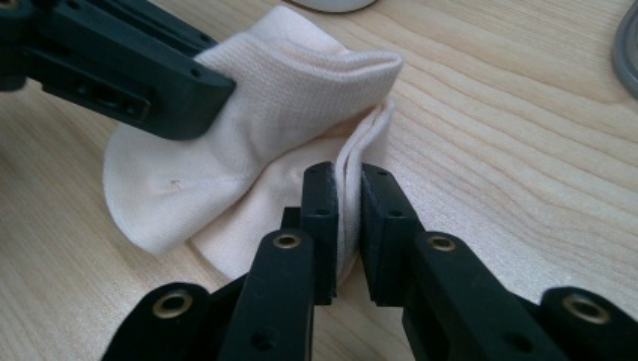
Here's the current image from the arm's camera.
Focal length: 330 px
Q1. Depth of the spot at pixel (184, 248) from the viewer? Roughly is fine. Reply in plain English.
A1. Looks like 11 cm.

Q2. I'd like the distance from the camera to the spot at pixel (443, 44). Roughly is fine. Reply in plain English.
A2. Around 15 cm.

Q3. Depth to the spot at pixel (258, 75), please. Roughly is fine. Reply in plain English.
A3. It's about 8 cm away.

Q4. Give me the depth of the spot at pixel (512, 101). Roughly is fine. Reply in plain English.
A4. 13 cm, roughly.

Q5. Which is nearest the camera out of the spot at pixel (18, 172) and the spot at pixel (294, 23)? Reply in plain English.
A5. The closer one is the spot at pixel (294, 23).

Q6. I'm wondering how far the spot at pixel (68, 110) is from the spot at pixel (258, 75). Roughly is fine. Reply in plain English.
A6. I'd say 12 cm.

Q7. Need depth of the spot at pixel (68, 110) from the camera. Roughly is fine. Reply in plain English.
A7. Approximately 15 cm.

